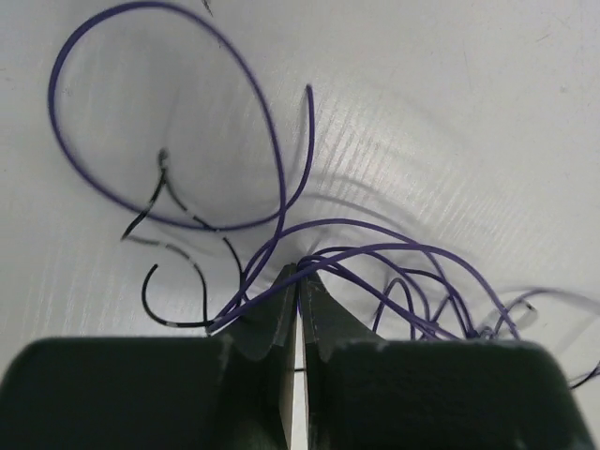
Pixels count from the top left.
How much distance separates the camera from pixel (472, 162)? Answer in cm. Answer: 15
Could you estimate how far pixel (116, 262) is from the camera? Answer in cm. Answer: 14
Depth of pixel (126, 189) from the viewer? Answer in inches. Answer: 5
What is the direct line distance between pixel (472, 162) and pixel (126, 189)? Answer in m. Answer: 0.13
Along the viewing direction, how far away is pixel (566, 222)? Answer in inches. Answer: 7
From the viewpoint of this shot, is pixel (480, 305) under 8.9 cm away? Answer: no
